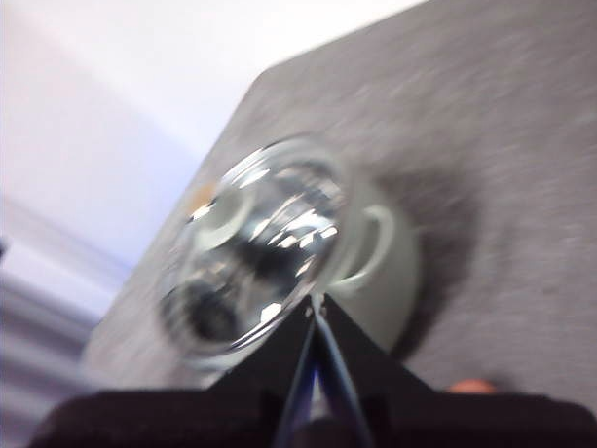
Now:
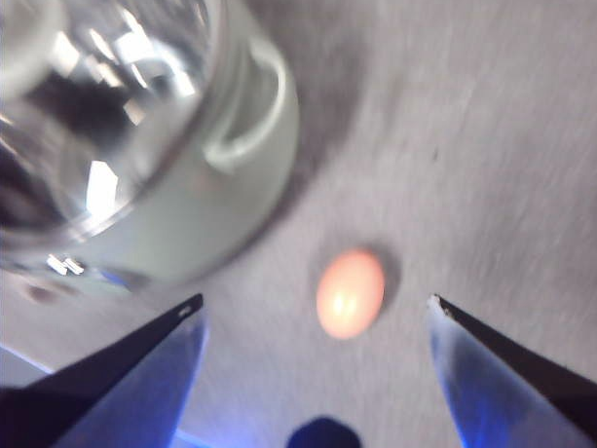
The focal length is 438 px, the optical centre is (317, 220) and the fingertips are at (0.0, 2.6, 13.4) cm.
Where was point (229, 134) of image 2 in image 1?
[351, 269]
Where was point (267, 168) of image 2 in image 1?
[387, 297]
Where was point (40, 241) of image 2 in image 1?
[226, 345]
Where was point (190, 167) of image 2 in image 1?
[322, 290]
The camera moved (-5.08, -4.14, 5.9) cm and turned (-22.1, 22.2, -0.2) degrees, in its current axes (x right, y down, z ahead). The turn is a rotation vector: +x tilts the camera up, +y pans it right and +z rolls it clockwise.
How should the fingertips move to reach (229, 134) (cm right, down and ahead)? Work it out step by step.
In image 1: (351, 269)
Lens distortion: small
Corrected for the turn = (351, 269) rotated by (22.1, -22.2, 0.2) degrees = (173, 92)
Disparity in x = 173 − 229 = -56 px
Pixels from centre = 173 − 317 = -144 px
Depth = (focal length × move right − pixels from centre × move ahead) ÷ disparity = (438 × (-5.08) − (-144) × 5.9) ÷ (-56) = (-2225.04 − (-849.6)) ÷ (-56) = -1375.44 ÷ (-56) = 24.6 cm
Right of the camera = (x − centre x) × depth ÷ focal length = (229 − 317) × 24.6 ÷ 438 = -4.9 cm
Down from the camera = (y − centre y) × depth ÷ focal length = (134 − 220) × 24.6 ÷ 438 = -4.8 cm
From the fingertips = (right, down, depth) − fingertips = (-4.9, -4.8, 24.6) − (0.0, 2.6, 13.4) = (-4.9, -7.4, 11.2) cm
Would the fingertips close on that exact spot? no
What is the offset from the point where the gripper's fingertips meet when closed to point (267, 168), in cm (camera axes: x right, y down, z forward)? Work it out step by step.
In image 1: (387, 297)
Lens distortion: small
Corrected for the turn = (387, 297) rotated by (22.1, -22.2, 0.2) degrees = (213, 123)
Disparity in x = 213 − 267 = -54 px
Pixels from centre = 213 − 317 = -104 px
Depth = (focal length × move right − pixels from centre × move ahead) ÷ disparity = (438 × (-5.08) − (-104) × 5.9) ÷ (-54) = (-2225.04 − (-613.6)) ÷ (-54) = -1611.44 ÷ (-54) = 29.8 cm
Right of the camera = (x − centre x) × depth ÷ focal length = (267 − 317) × 29.8 ÷ 438 = -3.4 cm
Down from the camera = (y − centre y) × depth ÷ focal length = (168 − 220) × 29.8 ÷ 438 = -3.5 cm
From the fingertips = (right, down, depth) − fingertips = (-3.4, -3.5, 29.8) − (0.0, 2.6, 13.4) = (-3.4, -6.1, 16.4) cm
Would the fingertips close on that exact spot? no
